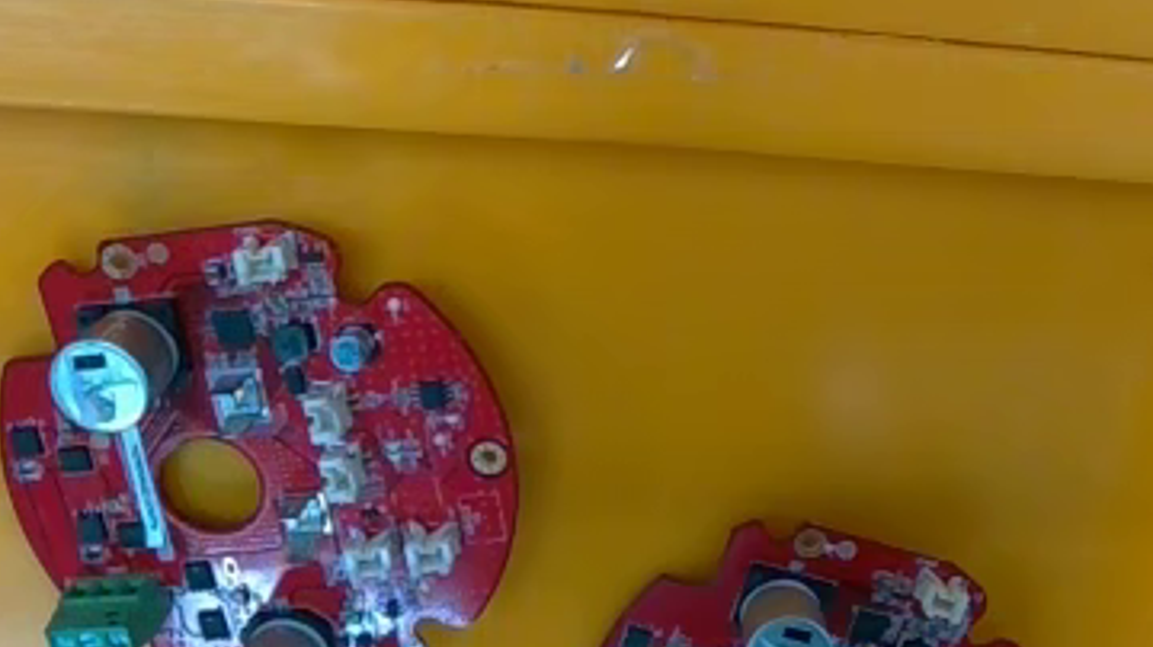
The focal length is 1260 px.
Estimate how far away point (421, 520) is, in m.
0.22
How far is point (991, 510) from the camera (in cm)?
25.0
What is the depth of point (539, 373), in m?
0.23
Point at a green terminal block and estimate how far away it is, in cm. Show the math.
Position in the image: (120, 613)
Edges: (48, 622), (169, 610)
Apparent span = √((169 - 48)² + (622 - 610)²) = 122 px
True span ≈ 2.0 cm
Depth = focal length · true span / apparent span = 1260 · 2.0 / 122 = 20.7 cm
